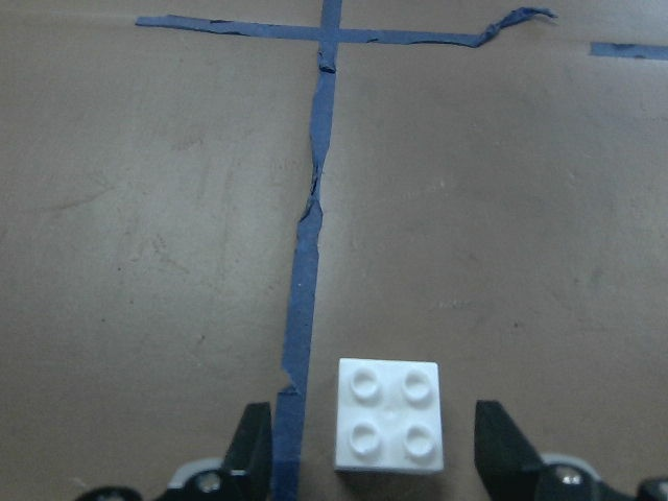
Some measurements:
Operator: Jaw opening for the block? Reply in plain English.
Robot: I'd put it at 3.1cm.
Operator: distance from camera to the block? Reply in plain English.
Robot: Depth: 14.5cm.
